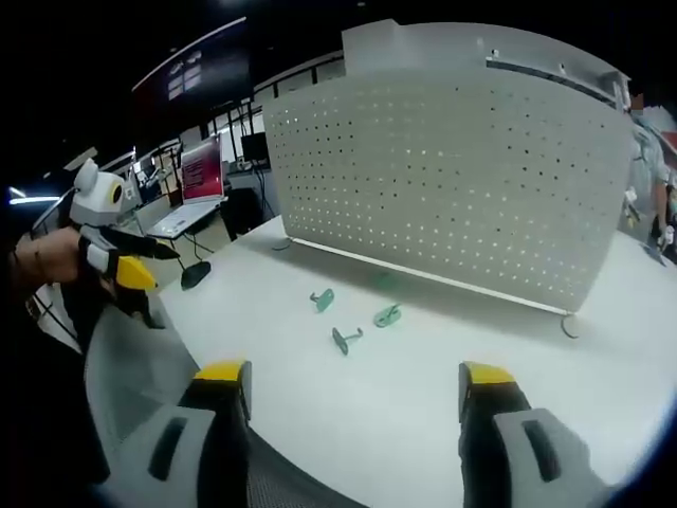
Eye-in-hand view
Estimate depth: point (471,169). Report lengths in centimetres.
27.3 cm

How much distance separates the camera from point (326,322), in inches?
13.7 in

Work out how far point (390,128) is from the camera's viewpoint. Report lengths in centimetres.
30.5 cm

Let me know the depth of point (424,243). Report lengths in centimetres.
38.4 cm

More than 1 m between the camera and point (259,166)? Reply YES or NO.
YES

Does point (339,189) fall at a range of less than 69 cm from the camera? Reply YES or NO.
YES

